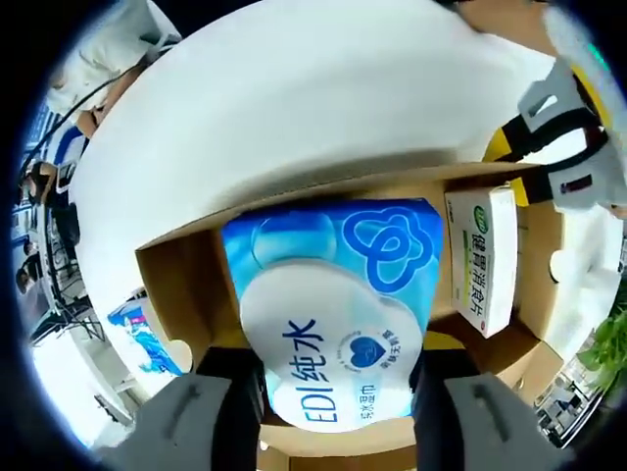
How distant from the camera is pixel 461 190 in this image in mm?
139

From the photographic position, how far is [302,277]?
6.7 centimetres

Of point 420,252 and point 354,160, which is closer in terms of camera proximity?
point 420,252

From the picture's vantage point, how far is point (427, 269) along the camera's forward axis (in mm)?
68

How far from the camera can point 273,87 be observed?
152 mm

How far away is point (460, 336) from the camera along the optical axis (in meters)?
0.159

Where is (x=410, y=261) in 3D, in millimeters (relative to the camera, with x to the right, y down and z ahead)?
(29, 8, 68)

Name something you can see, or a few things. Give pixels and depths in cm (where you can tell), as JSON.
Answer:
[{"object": "seated person", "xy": [107, 49]}, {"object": "green plant", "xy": [607, 362]}, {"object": "white table", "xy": [294, 98], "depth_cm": 15.4}, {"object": "pack", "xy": [332, 324], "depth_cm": 6.9}, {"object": "box", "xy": [186, 285], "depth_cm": 12.8}, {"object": "carton", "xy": [480, 255], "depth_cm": 12.7}]

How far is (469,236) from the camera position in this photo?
139mm

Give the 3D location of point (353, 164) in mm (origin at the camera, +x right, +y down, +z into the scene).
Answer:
(22, -63, 166)

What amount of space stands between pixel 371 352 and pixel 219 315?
0.143 m

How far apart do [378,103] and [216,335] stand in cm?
24.6

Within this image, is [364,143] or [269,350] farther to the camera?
[364,143]

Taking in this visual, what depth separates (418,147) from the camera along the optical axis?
0.161 metres

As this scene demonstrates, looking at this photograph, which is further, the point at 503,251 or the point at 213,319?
the point at 213,319

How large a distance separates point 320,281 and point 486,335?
16.1 cm

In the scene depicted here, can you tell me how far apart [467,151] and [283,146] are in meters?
0.179

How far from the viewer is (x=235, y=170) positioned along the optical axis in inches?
6.56
